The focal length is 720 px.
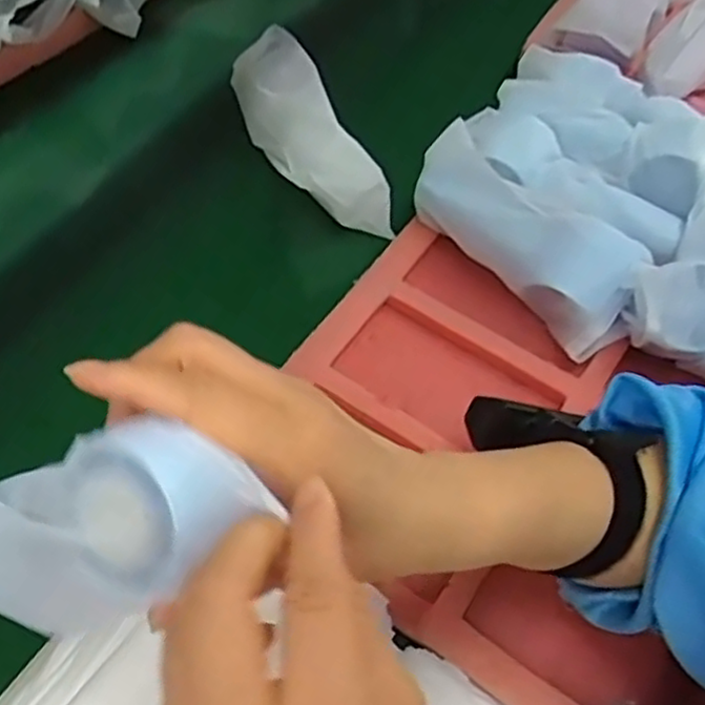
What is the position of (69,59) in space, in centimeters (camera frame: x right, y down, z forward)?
(-26.8, -27.3, 68.2)

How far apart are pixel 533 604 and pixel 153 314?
44.5cm

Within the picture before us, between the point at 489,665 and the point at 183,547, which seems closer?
the point at 183,547

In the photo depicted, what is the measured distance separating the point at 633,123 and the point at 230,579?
0.502 meters

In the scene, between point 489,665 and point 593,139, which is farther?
point 593,139

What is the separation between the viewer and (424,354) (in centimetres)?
50.7

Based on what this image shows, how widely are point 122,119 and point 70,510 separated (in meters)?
0.657

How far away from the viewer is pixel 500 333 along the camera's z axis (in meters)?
0.509

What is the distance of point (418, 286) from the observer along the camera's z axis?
52.5 cm

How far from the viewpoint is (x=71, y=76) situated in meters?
0.694

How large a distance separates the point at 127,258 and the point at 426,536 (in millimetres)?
498

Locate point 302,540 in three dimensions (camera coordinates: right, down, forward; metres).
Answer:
(-0.015, 0.055, 0.205)

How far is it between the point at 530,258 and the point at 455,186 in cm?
7.3

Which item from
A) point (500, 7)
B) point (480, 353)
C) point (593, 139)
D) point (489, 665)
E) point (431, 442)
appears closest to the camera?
point (489, 665)

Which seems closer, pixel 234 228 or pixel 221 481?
pixel 221 481

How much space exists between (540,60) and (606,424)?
0.328 metres

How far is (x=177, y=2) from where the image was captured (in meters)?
0.748

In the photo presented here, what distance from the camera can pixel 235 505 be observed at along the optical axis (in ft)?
0.700

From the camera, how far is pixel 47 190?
2.528ft

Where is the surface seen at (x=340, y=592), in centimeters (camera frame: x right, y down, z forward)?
(-0.3, 6.5, 19.1)

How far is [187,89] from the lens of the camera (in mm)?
807

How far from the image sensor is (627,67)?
0.634 metres

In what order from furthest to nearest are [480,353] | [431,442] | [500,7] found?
1. [500,7]
2. [480,353]
3. [431,442]
